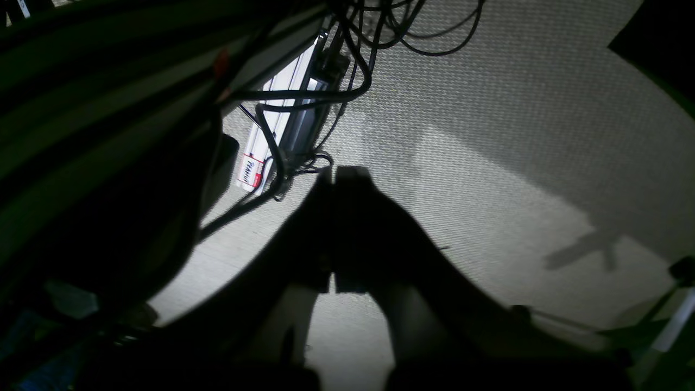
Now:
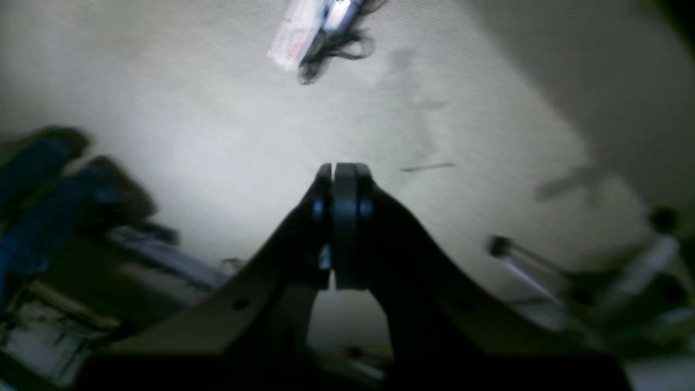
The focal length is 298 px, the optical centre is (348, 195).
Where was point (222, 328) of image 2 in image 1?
on the gripper
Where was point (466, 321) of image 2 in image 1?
on the gripper
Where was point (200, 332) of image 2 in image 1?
on the gripper
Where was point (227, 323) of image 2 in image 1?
on the gripper
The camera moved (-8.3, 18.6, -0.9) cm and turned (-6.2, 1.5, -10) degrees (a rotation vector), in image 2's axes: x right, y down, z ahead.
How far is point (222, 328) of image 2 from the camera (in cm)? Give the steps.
Match in image 1: it moves with the camera, so can't triangulate
Estimated depth ≈ 5.2 cm
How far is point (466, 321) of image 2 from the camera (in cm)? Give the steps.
Match in image 1: it moves with the camera, so can't triangulate
Estimated depth ≈ 5.5 cm
